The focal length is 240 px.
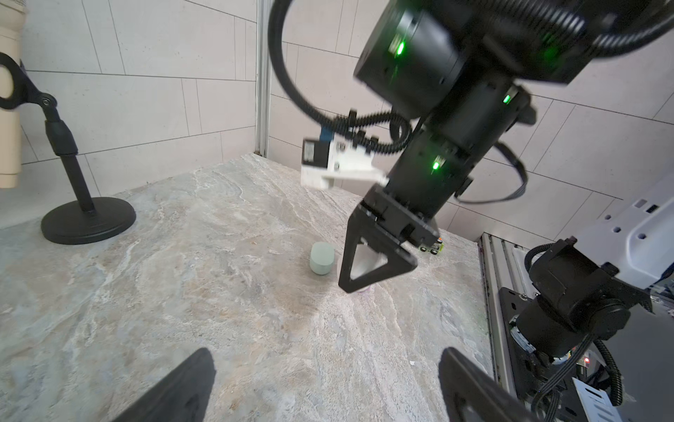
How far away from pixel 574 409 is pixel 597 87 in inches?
20.40

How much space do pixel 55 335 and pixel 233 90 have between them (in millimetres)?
618

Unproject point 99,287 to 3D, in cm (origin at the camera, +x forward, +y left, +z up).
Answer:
(31.0, 29.8, -7.7)

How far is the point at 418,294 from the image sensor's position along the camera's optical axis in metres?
0.404

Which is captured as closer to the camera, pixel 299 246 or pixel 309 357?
pixel 309 357

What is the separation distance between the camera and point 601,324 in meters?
0.266

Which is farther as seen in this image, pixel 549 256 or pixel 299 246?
pixel 299 246

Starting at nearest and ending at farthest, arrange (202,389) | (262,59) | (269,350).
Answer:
(202,389)
(269,350)
(262,59)

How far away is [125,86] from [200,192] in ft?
0.730

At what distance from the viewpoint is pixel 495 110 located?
17.0 cm

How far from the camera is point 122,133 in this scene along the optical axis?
1.560 ft

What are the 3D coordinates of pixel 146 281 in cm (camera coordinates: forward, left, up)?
(33.0, 25.0, -7.4)

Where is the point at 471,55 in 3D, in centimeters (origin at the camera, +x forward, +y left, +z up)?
(16.2, -10.1, 10.8)

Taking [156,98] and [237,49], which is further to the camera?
[237,49]

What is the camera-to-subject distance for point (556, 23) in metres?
0.131

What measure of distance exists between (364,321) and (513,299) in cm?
28.8

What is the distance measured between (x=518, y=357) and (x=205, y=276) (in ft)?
1.510

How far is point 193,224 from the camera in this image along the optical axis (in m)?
0.445

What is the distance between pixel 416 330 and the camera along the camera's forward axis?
1.133ft

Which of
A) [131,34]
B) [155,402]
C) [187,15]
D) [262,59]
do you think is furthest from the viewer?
[262,59]

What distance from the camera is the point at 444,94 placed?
163mm

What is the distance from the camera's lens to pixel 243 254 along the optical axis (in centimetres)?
40.3

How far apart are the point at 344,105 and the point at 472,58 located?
541 millimetres
